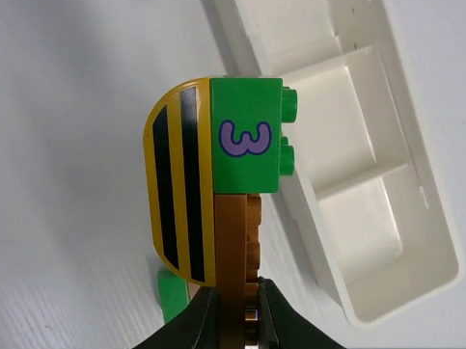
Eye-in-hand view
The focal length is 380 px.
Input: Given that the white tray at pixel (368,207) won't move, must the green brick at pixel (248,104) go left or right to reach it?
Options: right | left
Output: right
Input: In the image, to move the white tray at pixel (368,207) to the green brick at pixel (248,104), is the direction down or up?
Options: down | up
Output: up
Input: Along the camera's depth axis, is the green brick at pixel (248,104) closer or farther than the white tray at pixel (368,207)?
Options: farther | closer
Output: closer
